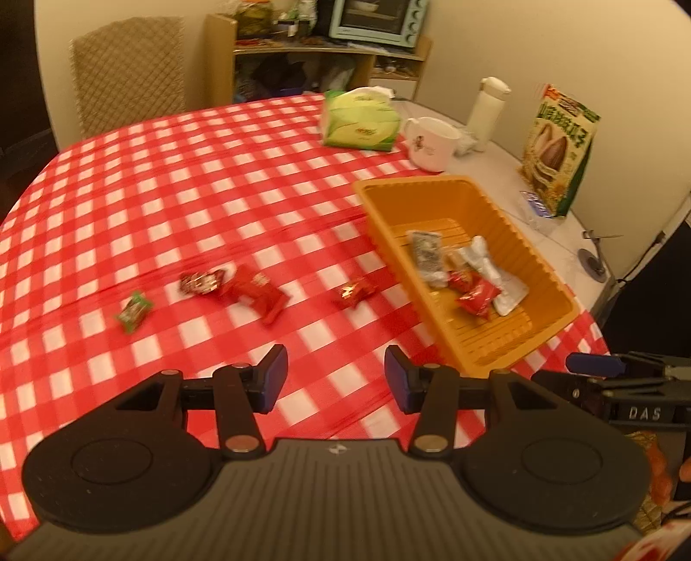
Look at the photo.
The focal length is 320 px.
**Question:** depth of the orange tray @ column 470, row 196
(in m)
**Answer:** 0.456

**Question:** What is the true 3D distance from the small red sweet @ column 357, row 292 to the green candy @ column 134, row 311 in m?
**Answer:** 0.237

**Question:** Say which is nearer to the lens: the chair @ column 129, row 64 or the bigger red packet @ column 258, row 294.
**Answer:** bigger red packet

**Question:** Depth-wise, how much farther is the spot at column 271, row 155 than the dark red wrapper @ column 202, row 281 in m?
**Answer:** 0.197

